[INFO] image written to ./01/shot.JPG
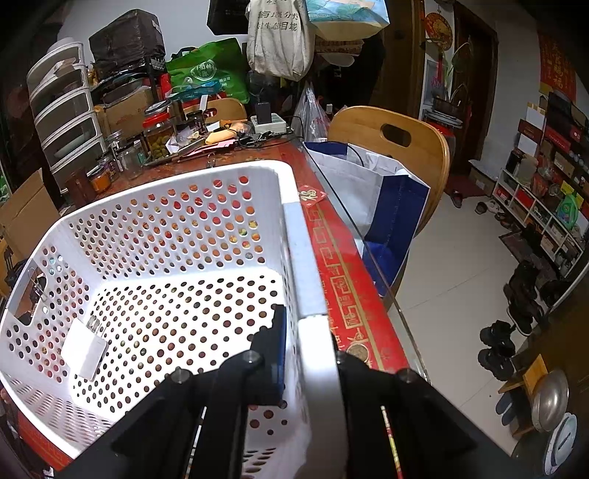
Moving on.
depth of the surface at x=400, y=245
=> It's 557 mm away.
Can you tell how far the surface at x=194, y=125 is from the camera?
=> That's 651 mm.
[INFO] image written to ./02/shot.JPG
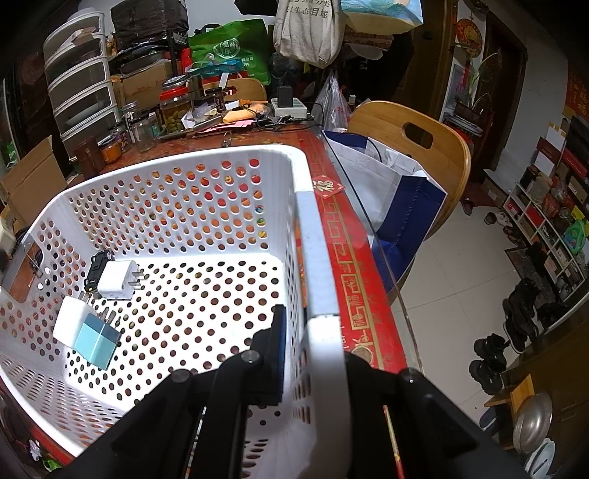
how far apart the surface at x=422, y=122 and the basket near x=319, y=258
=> Around 638 mm.
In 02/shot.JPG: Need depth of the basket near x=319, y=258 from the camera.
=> Roughly 102 mm.
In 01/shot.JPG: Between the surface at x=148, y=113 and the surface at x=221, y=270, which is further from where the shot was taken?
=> Probably the surface at x=148, y=113.
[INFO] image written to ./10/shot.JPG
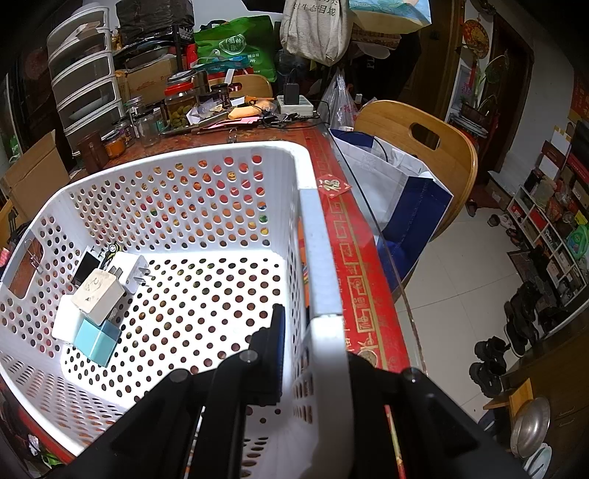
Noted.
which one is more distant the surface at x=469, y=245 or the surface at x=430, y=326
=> The surface at x=469, y=245, by depth.
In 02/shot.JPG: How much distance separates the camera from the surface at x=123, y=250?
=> 255 mm.
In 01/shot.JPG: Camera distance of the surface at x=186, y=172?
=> The depth is 553 mm.
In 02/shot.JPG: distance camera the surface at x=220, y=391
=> It's roughly 63 mm from the lens.
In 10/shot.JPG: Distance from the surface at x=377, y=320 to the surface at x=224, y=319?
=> I'd say 161 mm.
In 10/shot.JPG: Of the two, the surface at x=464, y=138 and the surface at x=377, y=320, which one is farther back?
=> That's the surface at x=464, y=138.
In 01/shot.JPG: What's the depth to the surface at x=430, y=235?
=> About 1496 mm.
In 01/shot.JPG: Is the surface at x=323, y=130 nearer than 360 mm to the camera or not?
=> Nope
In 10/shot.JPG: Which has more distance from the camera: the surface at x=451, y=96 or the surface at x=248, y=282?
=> The surface at x=451, y=96.
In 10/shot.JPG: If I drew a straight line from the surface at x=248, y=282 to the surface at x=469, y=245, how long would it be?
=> About 1890 mm apart.
